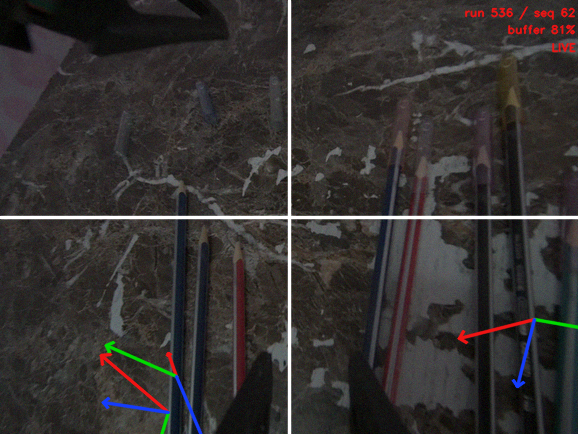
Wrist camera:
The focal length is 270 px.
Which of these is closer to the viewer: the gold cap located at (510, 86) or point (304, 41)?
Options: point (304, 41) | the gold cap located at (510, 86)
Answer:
the gold cap located at (510, 86)
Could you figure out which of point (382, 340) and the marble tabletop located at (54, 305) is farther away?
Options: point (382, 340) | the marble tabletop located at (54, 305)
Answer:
the marble tabletop located at (54, 305)
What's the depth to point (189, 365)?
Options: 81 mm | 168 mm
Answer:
168 mm
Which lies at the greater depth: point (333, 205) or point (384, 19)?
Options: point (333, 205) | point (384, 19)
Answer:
point (384, 19)
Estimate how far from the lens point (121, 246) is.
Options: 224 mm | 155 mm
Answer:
224 mm
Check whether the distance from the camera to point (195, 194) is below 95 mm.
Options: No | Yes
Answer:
No
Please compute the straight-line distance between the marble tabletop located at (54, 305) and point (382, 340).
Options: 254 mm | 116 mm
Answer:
254 mm
